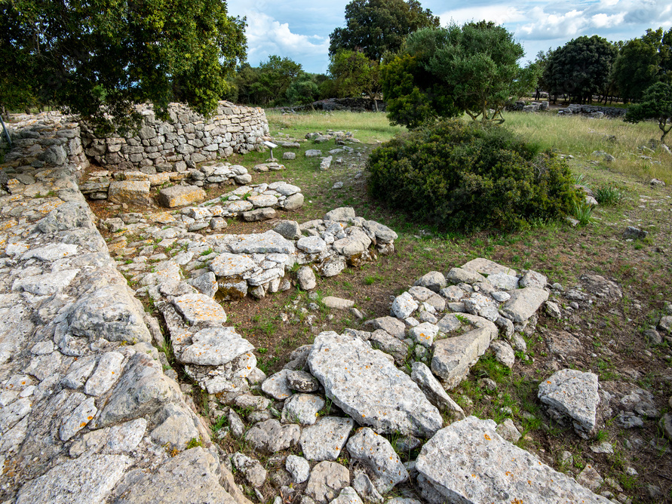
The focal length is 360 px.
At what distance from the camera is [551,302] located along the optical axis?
228 inches

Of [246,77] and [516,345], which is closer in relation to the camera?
[516,345]

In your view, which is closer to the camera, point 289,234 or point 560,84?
point 289,234

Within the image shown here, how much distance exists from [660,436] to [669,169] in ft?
39.7

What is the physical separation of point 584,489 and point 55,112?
1618 centimetres

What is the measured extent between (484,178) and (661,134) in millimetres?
15833

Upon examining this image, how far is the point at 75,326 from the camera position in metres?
3.73

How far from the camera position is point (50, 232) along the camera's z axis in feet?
19.0

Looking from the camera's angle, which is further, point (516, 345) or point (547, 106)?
point (547, 106)

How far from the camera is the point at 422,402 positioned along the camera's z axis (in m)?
3.68

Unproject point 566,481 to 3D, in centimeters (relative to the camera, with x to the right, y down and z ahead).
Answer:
(192, 191, 296)

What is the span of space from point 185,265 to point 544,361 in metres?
5.77

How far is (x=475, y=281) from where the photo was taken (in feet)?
19.9

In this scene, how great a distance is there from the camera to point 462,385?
4405 millimetres

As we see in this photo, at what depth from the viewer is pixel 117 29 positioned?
5.89m

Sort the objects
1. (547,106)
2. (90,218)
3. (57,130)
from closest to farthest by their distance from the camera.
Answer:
(90,218) → (57,130) → (547,106)

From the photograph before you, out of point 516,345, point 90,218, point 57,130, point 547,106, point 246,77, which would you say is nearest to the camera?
point 516,345

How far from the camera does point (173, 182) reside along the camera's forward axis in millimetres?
10363

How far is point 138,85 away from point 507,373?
27.0ft

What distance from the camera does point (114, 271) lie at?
16.4ft

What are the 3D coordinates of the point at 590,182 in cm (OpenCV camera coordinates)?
(774, -212, 1077)

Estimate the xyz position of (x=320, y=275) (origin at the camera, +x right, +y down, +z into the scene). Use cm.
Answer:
(-28, 43, 666)

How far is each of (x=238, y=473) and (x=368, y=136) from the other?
15743mm
